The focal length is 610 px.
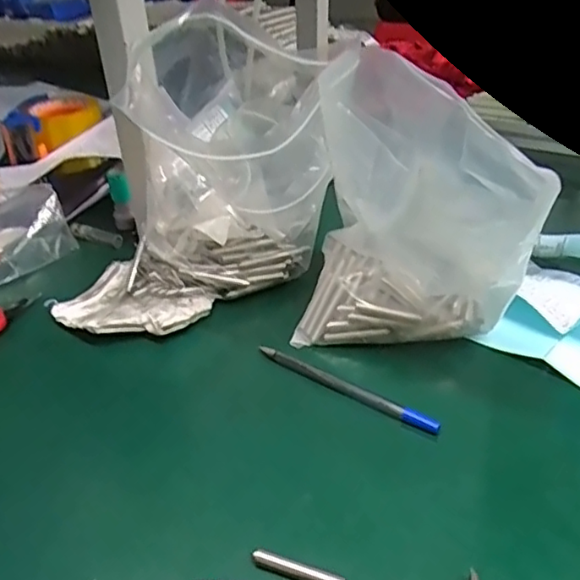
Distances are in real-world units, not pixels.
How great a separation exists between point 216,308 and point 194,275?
0.109ft

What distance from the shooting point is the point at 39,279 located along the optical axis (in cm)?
57.9

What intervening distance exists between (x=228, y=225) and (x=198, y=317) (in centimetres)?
7.7

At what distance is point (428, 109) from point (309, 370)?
0.193 m

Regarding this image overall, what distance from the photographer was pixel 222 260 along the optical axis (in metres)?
0.524

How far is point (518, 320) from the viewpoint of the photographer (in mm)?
461

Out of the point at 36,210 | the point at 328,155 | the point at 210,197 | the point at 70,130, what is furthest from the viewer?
the point at 70,130

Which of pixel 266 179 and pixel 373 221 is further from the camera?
pixel 266 179

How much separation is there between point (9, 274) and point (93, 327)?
14.7 centimetres

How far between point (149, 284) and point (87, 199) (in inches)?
8.51

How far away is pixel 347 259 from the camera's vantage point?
1.606ft

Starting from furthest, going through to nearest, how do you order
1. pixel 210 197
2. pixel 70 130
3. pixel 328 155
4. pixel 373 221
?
pixel 70 130 > pixel 210 197 > pixel 328 155 > pixel 373 221

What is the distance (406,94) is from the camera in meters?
0.397

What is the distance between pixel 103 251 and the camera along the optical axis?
60.9 centimetres

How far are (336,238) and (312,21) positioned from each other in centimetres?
38.8

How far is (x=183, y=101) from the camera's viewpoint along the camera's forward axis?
1.478 ft

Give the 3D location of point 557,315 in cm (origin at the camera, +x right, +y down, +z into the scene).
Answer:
(19.8, 1.9, 45.4)

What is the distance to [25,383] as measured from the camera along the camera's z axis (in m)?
0.478

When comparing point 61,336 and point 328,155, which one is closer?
point 328,155

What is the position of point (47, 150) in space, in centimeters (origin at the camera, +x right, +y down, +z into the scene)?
(-32.9, -19.0, 83.4)

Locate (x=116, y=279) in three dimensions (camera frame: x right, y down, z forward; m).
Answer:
(-0.153, -0.009, 0.540)

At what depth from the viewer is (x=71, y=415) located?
0.471 m

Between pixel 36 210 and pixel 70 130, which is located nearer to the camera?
pixel 36 210
